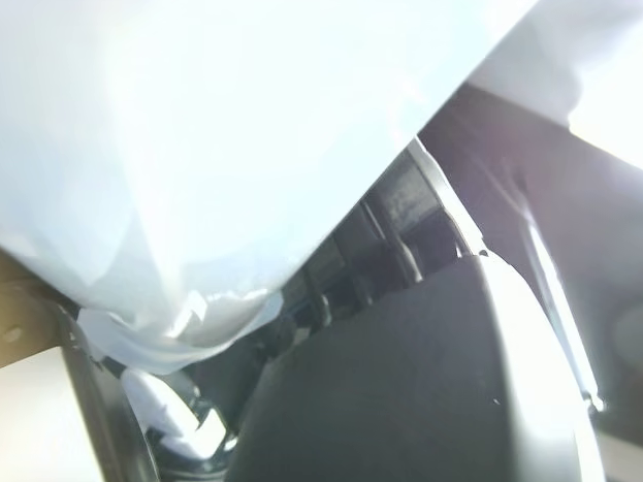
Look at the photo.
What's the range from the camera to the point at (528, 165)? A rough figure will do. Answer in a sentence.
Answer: In this image, the depth of the point at (528, 165) is roughly 41cm.
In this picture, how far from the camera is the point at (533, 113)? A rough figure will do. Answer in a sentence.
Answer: The point at (533, 113) appears at a camera distance of 40cm.
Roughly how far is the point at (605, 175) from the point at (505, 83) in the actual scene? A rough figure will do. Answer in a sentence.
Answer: The Euclidean distance from the point at (605, 175) to the point at (505, 83) measures 16cm.
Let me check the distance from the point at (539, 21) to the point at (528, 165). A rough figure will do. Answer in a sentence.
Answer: The point at (539, 21) and the point at (528, 165) sit about 16cm from each other.
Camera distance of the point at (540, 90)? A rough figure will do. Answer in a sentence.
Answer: Relative to the camera, the point at (540, 90) sits at a depth of 37cm.
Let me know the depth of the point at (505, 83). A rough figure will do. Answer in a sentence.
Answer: The point at (505, 83) lies at roughly 39cm from the camera.
